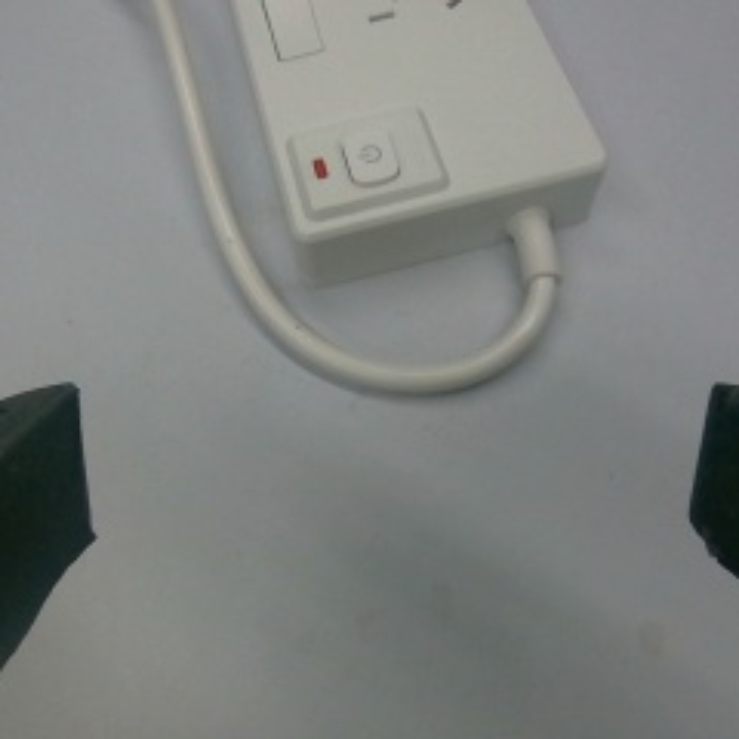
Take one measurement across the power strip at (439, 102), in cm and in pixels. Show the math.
Real span ≈ 8.3 cm
Endpoints: (267, 146), (560, 73)
Span in the image = √((560 − 267)² + (146 − 73)²) = 302 px
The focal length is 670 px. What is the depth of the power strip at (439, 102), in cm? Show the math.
Depth = focal length × real span ÷ span in the image = 670 × 8.3 ÷ 302 = 18.4 cm
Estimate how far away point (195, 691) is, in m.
0.154
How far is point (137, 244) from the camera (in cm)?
20.3
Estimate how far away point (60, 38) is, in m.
0.244
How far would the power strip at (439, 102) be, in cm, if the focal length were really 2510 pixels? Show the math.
Depth = focal length × real span ÷ span in the image = 2510 × 8.3 ÷ 302 = 69.0 cm
